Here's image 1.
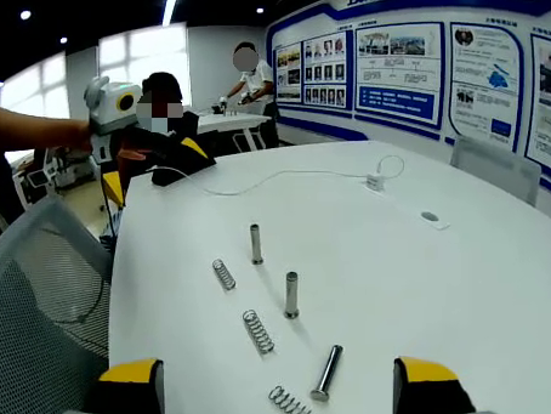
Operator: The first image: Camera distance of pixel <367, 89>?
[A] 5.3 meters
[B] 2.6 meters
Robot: B
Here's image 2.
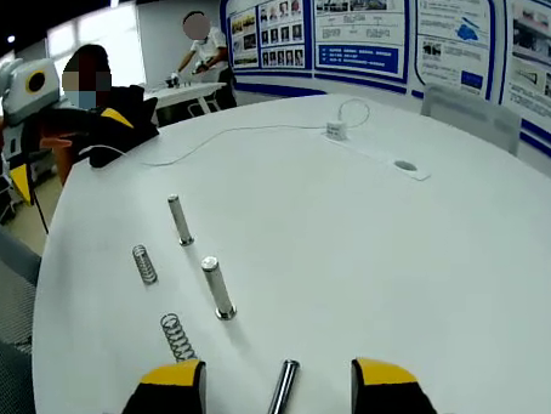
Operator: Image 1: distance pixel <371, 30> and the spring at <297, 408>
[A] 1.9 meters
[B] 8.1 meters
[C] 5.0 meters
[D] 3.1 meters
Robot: D
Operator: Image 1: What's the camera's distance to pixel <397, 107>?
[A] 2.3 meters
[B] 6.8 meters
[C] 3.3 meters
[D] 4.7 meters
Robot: A
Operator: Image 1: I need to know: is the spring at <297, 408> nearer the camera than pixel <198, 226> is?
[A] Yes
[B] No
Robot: A
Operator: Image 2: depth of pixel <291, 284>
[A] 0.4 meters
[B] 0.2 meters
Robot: B
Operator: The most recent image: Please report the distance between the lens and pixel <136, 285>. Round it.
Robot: 0.2 meters
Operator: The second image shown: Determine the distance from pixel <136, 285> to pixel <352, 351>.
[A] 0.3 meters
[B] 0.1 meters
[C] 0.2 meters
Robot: C
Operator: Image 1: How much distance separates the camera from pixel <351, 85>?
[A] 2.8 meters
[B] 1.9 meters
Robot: A
